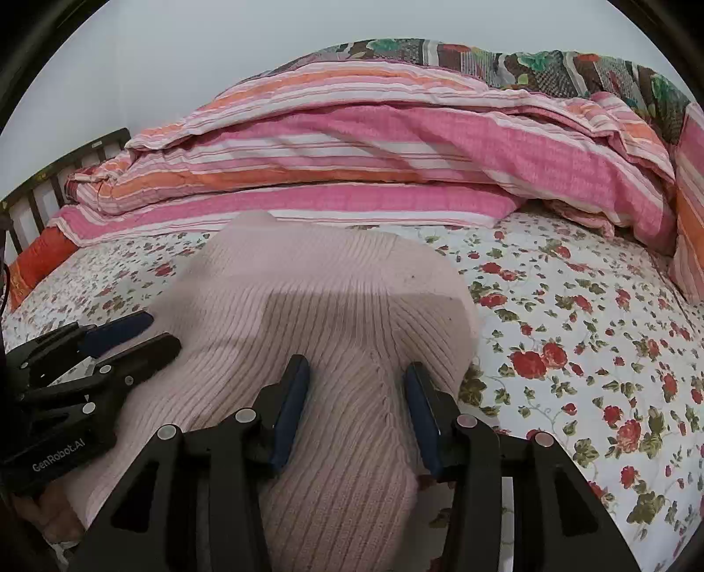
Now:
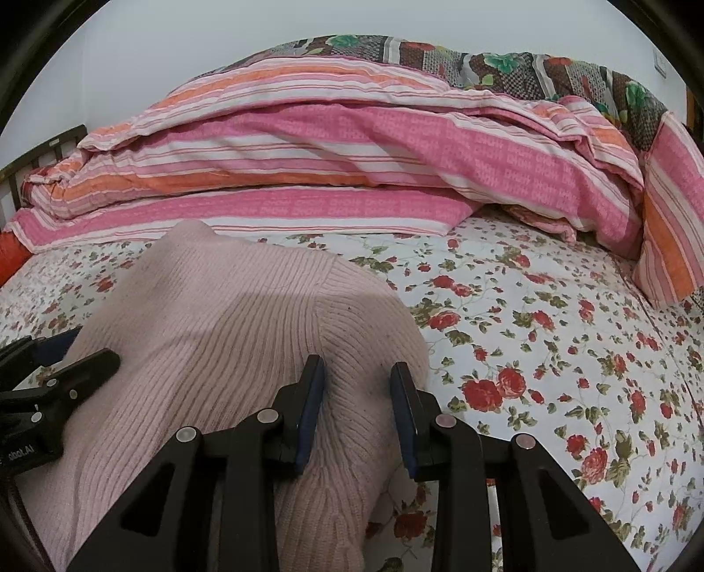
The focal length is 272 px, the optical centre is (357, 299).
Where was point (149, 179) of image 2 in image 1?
[204, 176]
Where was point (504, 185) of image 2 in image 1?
[544, 180]
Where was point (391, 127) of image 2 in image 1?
[438, 126]
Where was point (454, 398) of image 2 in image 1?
[504, 365]
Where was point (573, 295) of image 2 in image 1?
[611, 284]
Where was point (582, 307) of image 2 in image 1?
[619, 295]
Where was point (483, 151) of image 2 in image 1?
[523, 148]
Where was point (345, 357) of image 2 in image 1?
[409, 321]
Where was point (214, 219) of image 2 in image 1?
[273, 211]
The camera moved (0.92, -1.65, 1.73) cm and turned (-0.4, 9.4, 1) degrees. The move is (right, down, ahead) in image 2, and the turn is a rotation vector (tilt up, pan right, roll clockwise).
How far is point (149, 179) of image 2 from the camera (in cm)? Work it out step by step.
In image 1: (204, 176)
Lens distortion: too large to triangulate
Depth ≈ 30.7 cm
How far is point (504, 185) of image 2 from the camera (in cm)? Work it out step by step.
In image 1: (544, 180)
Lens distortion: too large to triangulate
Depth ≈ 26.3 cm
